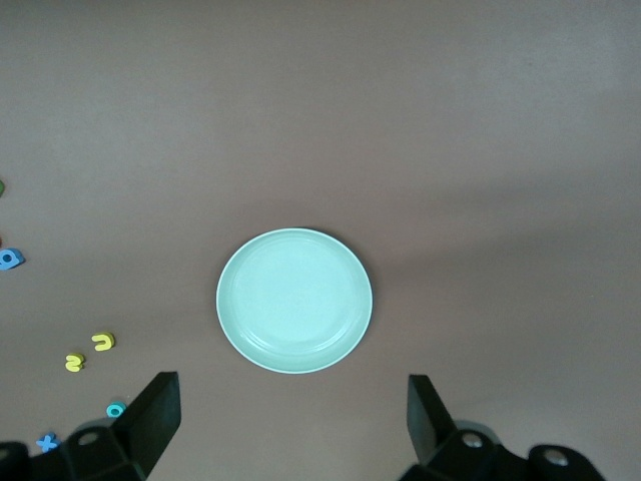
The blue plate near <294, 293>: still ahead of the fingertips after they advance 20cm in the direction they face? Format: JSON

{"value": true}

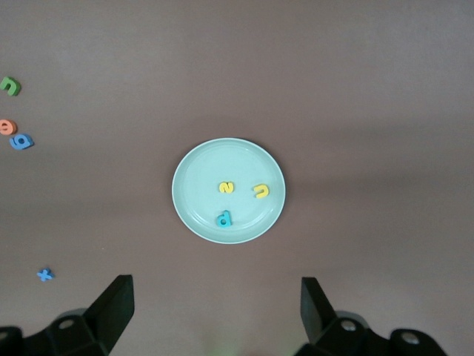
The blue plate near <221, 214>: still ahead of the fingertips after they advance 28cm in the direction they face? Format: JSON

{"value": true}

